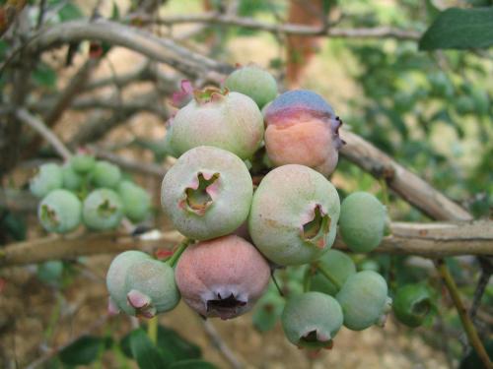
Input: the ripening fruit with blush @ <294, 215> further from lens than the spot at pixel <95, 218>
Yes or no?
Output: No.
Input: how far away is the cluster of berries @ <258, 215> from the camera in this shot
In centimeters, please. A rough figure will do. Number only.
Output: 11
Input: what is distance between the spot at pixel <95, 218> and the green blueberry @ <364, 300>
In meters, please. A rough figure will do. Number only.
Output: 0.06
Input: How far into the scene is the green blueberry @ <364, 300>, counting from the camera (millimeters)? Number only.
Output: 123
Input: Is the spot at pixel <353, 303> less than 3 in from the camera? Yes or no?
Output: No.
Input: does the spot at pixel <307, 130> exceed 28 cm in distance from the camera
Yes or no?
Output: No.
